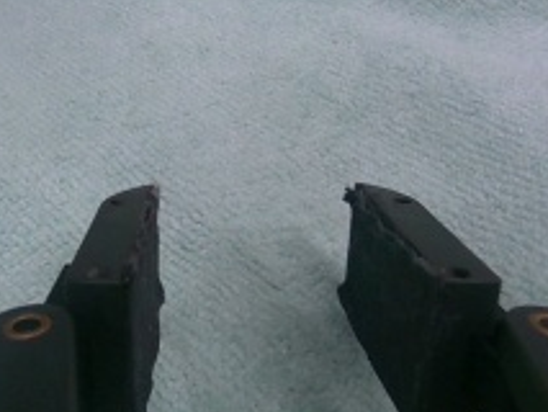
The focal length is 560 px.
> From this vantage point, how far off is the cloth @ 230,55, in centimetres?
16.0
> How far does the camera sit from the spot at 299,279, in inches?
4.9
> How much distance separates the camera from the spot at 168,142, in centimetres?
14.2
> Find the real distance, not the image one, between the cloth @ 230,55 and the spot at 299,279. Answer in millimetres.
72
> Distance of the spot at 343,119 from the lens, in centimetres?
14.9
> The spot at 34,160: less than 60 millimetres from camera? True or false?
false
